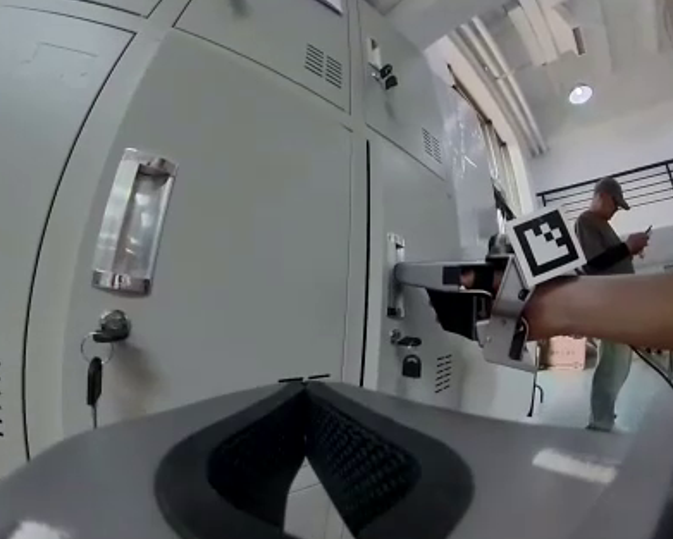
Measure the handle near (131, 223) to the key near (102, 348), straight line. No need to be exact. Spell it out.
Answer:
ninety-four millimetres
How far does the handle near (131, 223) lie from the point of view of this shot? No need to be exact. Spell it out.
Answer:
one hundred fifty-five millimetres
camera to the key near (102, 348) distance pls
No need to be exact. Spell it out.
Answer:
one hundred thirty-six millimetres
